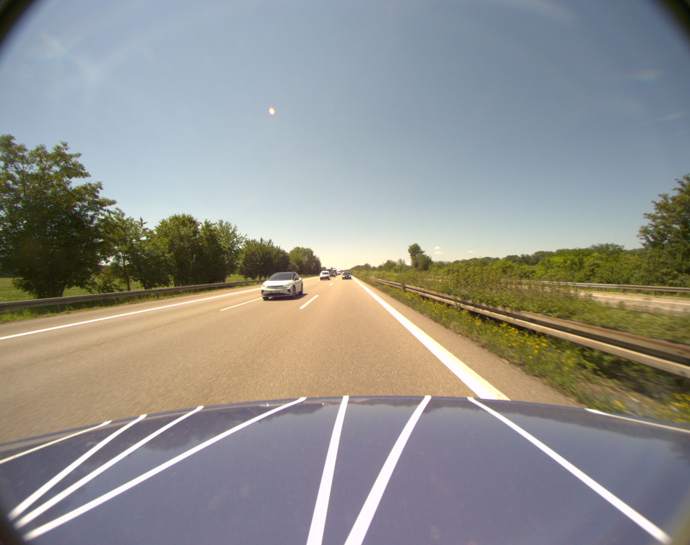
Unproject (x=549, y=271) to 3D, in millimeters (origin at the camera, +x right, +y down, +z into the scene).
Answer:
(26228, -539, 31270)

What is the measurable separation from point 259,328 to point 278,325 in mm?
577

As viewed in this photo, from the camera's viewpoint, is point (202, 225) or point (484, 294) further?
point (202, 225)

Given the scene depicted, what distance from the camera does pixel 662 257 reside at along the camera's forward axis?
65.3 feet

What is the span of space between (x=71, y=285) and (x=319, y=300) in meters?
16.8

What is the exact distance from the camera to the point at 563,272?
28718 mm

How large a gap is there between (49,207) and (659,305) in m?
34.8

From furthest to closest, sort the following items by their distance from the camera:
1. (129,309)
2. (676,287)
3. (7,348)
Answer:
(676,287) > (129,309) > (7,348)

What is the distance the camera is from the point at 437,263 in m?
69.4

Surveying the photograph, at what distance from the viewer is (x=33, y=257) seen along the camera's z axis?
545 inches

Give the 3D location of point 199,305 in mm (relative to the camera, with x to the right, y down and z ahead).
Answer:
(-8238, 1698, 13625)

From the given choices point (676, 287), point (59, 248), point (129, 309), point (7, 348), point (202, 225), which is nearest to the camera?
point (7, 348)

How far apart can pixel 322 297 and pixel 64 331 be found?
10723mm

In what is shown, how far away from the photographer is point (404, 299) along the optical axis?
11466 millimetres

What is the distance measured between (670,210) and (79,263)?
144 ft

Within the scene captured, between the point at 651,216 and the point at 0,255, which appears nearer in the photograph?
the point at 0,255

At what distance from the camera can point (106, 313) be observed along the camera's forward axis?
463 inches

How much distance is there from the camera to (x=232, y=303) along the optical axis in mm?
14088

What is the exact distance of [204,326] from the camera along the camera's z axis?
7873 mm

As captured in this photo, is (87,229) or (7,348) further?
(87,229)

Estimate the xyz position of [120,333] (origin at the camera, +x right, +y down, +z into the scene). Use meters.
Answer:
(-6.84, 1.75, 7.32)

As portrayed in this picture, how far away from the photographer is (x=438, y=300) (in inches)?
333

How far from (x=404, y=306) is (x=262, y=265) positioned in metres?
46.1
